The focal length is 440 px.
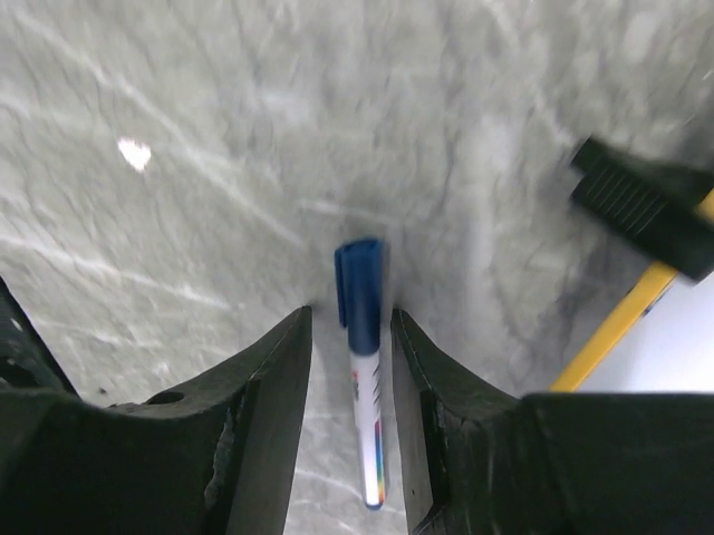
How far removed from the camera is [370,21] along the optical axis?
0.336ft

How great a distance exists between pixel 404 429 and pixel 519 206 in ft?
0.22

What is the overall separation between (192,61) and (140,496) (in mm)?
103

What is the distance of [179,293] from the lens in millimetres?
155

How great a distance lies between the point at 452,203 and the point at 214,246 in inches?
3.03

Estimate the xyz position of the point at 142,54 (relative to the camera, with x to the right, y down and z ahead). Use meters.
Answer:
(-0.058, -0.055, 0.112)

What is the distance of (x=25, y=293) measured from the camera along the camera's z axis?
0.539ft

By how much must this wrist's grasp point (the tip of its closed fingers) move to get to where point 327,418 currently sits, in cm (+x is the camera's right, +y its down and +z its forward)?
(-1.1, 4.6, 3.5)

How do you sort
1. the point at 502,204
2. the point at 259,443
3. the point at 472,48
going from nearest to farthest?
1. the point at 259,443
2. the point at 472,48
3. the point at 502,204

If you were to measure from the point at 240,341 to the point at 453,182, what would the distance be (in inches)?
3.87

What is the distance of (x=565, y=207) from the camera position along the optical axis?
0.12 meters

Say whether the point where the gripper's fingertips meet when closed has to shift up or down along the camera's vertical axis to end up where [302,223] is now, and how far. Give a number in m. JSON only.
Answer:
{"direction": "up", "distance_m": 0.031}

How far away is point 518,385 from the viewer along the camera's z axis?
16.1 cm

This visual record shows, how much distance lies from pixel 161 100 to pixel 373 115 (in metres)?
0.06

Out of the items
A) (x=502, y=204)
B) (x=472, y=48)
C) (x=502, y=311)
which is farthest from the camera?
(x=502, y=311)

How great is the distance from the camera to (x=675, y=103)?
0.342ft

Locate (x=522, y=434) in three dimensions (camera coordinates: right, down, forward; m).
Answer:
(0.012, 0.013, 0.035)

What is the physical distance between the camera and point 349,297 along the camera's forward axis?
135mm

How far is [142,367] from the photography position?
0.18 m

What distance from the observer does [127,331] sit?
16.9 cm

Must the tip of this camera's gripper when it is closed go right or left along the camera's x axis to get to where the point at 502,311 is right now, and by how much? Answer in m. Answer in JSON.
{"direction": "right", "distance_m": 0.050}

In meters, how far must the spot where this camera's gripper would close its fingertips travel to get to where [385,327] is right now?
0.01

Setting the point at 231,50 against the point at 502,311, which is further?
the point at 502,311

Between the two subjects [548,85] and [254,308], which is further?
[254,308]

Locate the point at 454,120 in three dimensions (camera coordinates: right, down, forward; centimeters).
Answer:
(2.3, -3.7, 11.3)

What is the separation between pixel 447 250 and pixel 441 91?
0.05 m

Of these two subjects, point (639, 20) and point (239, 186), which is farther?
point (239, 186)
